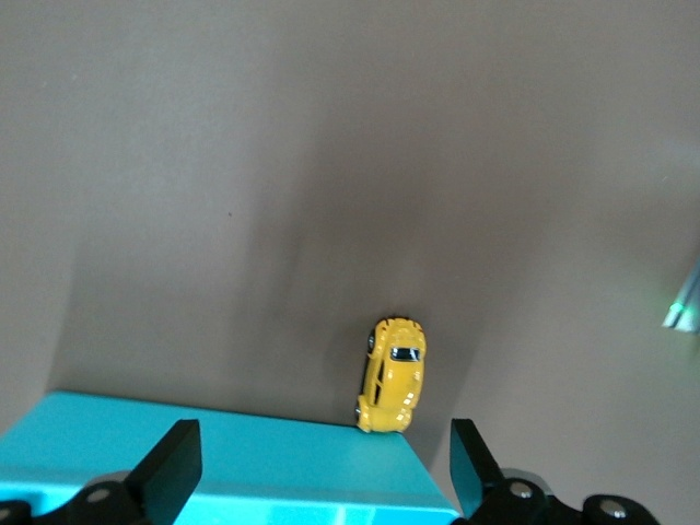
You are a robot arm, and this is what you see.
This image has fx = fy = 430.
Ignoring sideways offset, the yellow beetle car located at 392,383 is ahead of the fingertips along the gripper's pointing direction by 0.187 metres.
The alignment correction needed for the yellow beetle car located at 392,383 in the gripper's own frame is 0.042 metres to the right and 0.051 metres down.
